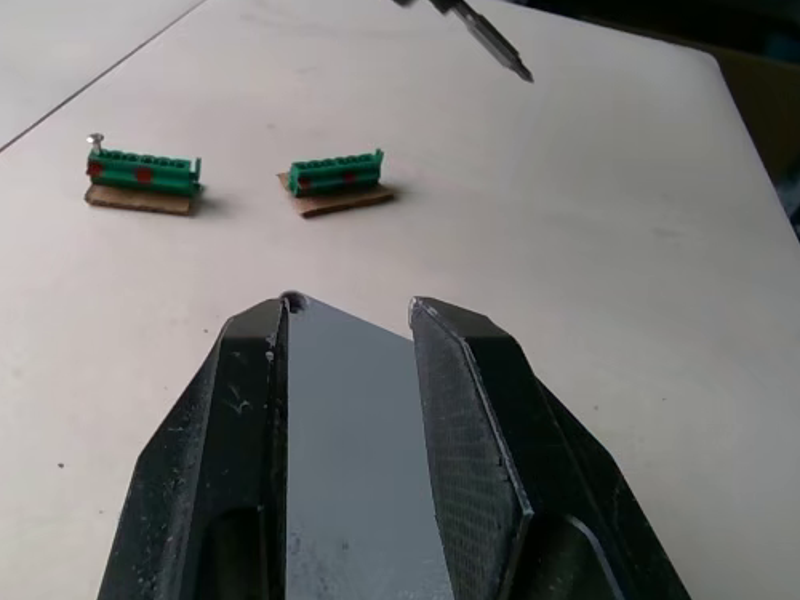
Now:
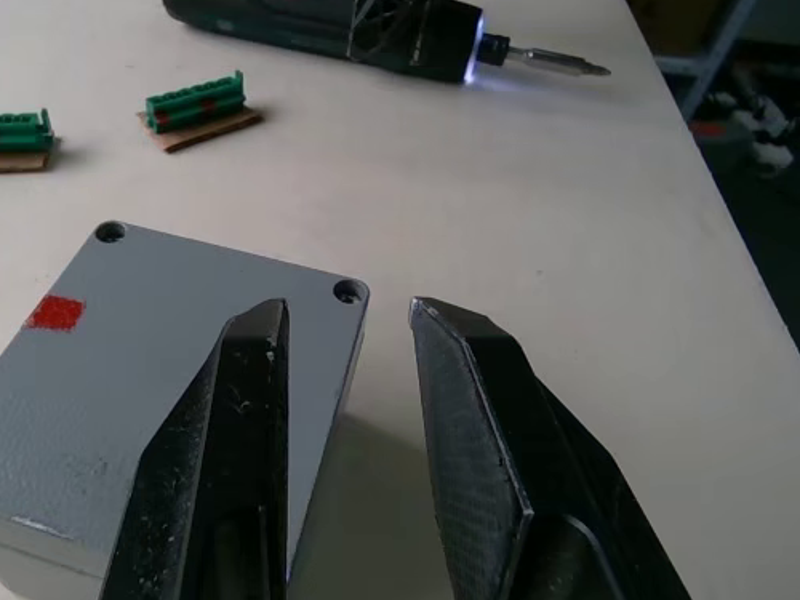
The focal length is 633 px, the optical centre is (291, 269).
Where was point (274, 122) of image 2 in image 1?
[406, 202]
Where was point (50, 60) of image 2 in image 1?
[197, 109]
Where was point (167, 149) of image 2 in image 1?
[303, 214]
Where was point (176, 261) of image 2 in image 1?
[354, 341]
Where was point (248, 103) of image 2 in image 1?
[382, 181]
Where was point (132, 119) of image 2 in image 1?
[273, 179]
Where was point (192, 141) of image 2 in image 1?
[328, 210]
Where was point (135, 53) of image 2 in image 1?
[275, 115]
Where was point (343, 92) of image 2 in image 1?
[472, 183]
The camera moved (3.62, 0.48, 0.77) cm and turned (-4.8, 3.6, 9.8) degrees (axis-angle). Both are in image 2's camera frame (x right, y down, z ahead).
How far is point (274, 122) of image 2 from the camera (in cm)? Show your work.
Match in image 1: (406, 202)
Lens distortion: small
Without the rotation = (406, 202) rotated by (4.8, -3.6, -9.8) degrees = (349, 133)
Disparity in x = 349 - 274 = 75 px
Pixels from centre = 349 - 291 = 58 px
Depth = (focal length * move right - pixels from centre * move ahead) / disparity = (633 * 3.62 - 58 * 0.77) / 75 = (2291.46 - 44.66) / 75 = 2246.8 / 75 = 30.0 cm
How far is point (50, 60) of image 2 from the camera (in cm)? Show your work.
Match in image 1: (197, 109)
Lens distortion: small
Without the rotation = (197, 109) rotated by (4.8, -3.6, -9.8) degrees = (122, 72)
Disparity in x = 122 - 50 = 72 px
Pixels from centre = 122 - 291 = -169 px
Depth = (focal length * move right - pixels from centre * move ahead) / disparity = (633 * 3.62 - (-169) * 0.77) / 72 = (2291.46 - (-130.13)) / 72 = 2421.59 / 72 = 33.6 cm
